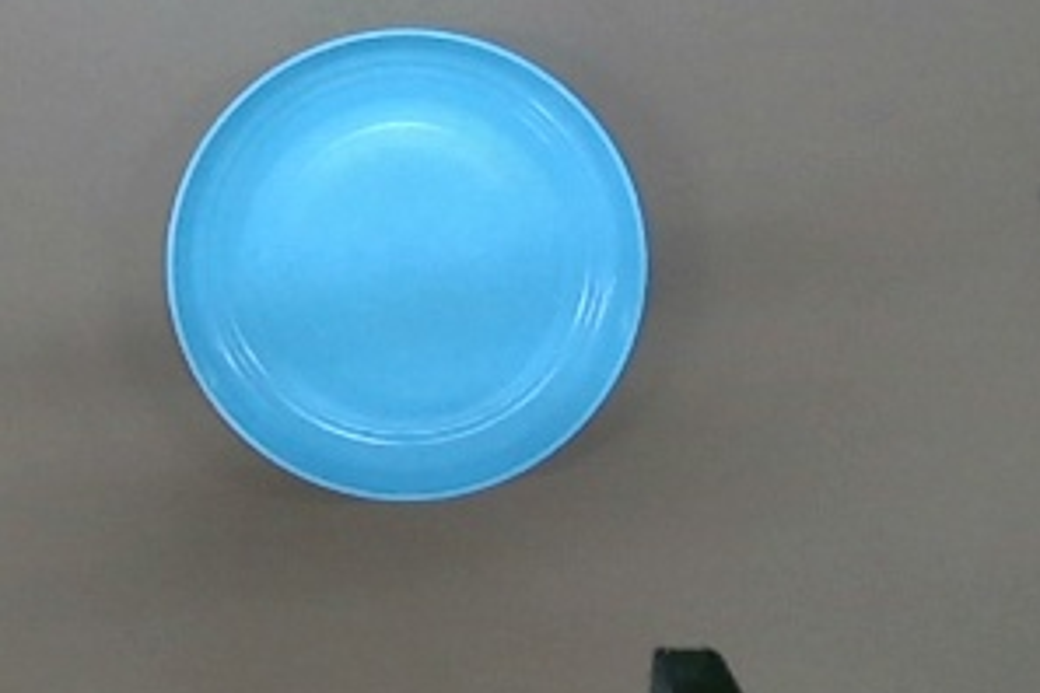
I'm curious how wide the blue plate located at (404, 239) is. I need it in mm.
About 196 millimetres, judging by the image.
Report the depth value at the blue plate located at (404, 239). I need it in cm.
Close to 57.4 centimetres.
